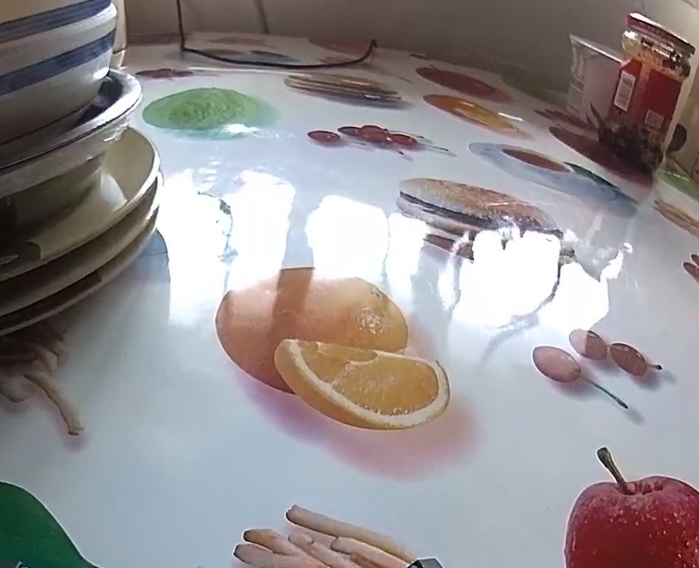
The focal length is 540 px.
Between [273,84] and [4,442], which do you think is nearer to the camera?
[4,442]

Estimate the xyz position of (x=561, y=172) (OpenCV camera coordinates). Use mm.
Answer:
(154, -86, 363)

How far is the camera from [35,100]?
0.453 ft

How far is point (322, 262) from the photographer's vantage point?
213 millimetres

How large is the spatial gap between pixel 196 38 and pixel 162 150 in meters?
0.35

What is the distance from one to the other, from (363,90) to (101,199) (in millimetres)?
301

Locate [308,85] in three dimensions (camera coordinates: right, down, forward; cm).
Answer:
(-2.5, -16.3, 41.8)

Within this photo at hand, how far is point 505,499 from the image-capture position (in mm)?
140

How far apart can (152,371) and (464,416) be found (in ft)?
0.32

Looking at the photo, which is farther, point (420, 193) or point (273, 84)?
point (273, 84)

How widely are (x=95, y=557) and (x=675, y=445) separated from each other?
201mm

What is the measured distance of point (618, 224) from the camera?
31.6 cm

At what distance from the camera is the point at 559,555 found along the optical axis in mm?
129

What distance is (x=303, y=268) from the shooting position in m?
0.21

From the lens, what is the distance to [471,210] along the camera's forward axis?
277mm

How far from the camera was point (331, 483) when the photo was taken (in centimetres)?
13.4

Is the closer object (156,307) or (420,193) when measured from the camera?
(156,307)
